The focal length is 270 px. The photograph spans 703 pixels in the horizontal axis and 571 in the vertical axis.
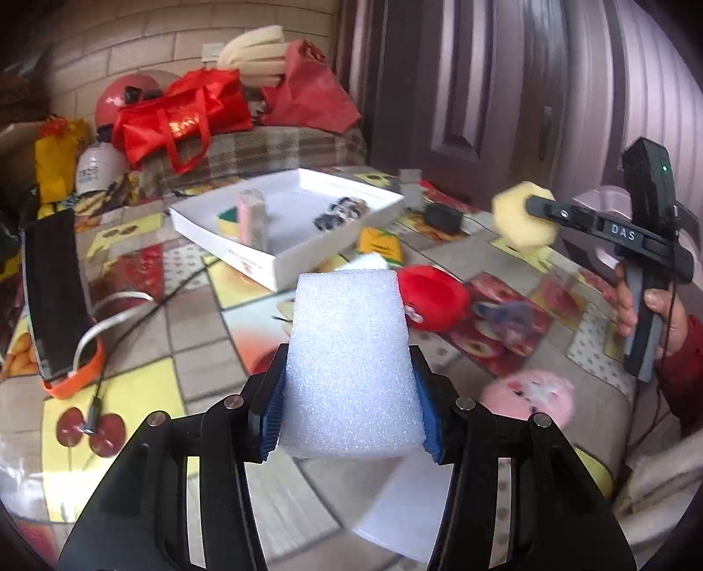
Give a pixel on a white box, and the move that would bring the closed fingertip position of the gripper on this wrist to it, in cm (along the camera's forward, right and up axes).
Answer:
(289, 229), offset (25.2, -8.4, 12.0)

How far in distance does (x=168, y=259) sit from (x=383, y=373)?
330 mm

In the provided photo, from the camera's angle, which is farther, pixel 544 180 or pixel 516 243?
pixel 544 180

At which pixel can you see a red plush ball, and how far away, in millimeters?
[434,299], 212 millimeters

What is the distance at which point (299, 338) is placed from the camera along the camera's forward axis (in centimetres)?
11.2

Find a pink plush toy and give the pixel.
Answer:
(532, 393)

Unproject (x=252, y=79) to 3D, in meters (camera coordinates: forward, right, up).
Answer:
(0.652, -0.312, 0.680)

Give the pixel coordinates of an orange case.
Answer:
(52, 289)

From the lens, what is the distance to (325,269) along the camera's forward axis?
0.31m

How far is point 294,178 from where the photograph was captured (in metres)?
0.54

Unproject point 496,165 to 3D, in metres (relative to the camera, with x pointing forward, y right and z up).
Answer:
(0.688, 0.463, 0.380)

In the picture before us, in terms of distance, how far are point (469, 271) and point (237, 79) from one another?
782mm

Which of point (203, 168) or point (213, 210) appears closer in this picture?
point (213, 210)

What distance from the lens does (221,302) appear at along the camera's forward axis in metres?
0.25

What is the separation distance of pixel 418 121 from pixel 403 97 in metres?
0.12

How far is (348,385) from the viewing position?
97mm

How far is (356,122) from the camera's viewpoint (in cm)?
75.7

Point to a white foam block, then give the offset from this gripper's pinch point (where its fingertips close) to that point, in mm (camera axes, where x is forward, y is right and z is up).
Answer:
(349, 359), offset (-26, 1, 6)

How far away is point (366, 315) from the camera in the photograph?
0.12 meters

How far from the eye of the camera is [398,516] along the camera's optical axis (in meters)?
0.11

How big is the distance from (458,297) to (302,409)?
170 mm

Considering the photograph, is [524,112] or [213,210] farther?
[524,112]
